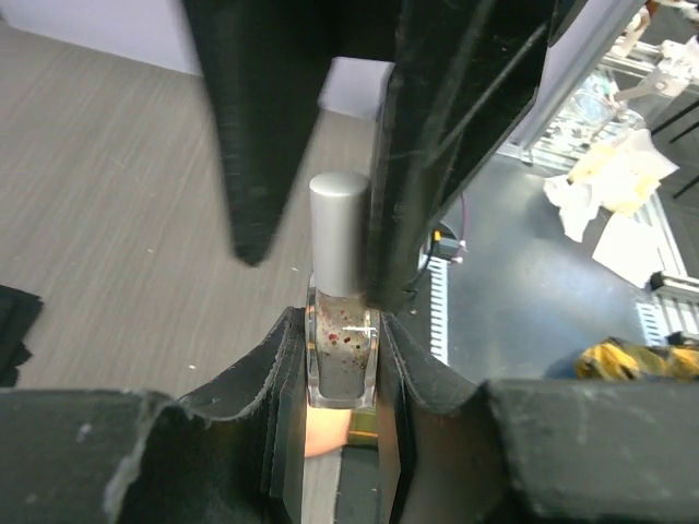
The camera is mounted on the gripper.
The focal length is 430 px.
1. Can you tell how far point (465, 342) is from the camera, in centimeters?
60.1 cm
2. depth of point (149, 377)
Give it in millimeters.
486 mm
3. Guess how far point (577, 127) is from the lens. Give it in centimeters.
91.1 cm
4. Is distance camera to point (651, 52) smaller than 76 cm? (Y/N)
N
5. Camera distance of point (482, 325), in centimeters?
62.1 cm
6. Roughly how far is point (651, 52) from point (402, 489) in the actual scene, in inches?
59.6 in
